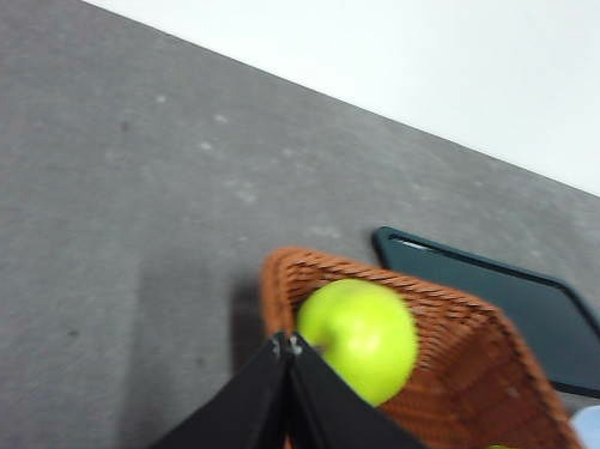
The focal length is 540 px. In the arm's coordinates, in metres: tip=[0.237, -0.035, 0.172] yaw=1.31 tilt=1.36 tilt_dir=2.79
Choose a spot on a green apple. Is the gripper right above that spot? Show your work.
Green apple: pixel (361, 338)
Where the gripper would land: below the picture
Gap right in the picture ~ 0.077 m
Gap up in the picture ~ 0.119 m
Picture right, in the arm's axes = (cos(yaw), sin(yaw)) = (cos(1.31), sin(1.31)) = (0.258, 0.966)
Picture up, in the arm's axes = (-sin(yaw), cos(yaw)) = (-0.966, 0.258)
Move = gap right * picture right + gap up * picture up = 0.077 * (0.258, 0.966) + 0.119 * (-0.966, 0.258) = (-0.095, 0.105) m
Goal = tip + move = (0.237, -0.035) + (-0.095, 0.105) = (0.142, 0.070) m
Length of the move = sqrt((-0.095)**2 + 0.105**2) = 0.142 m
Lined up (within 0.02 m)? 0.142 >= 0.02, so no
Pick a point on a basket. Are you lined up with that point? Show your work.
Basket: pixel (458, 360)
Where the gripper would land: below the picture
Gap right in the picture ~ 0.190 m
Gap up in the picture ~ 0.191 m
Picture right, in the arm's axes = (cos(yaw), sin(yaw)) = (cos(1.31), sin(1.31)) = (0.258, 0.966)
Picture up, in the arm's axes = (-sin(yaw), cos(yaw)) = (-0.966, 0.258)
Move = gap right * picture right + gap up * picture up = 0.190 * (0.258, 0.966) + 0.191 * (-0.966, 0.258) = (-0.135, 0.233) m
Goal = tip + move = (0.237, -0.035) + (-0.135, 0.233) = (0.102, 0.198) m
Length of the move = sqrt((-0.135)**2 + 0.233**2) = 0.269 m
Lined up (within 0.02 m)? 0.269 >= 0.02, so no
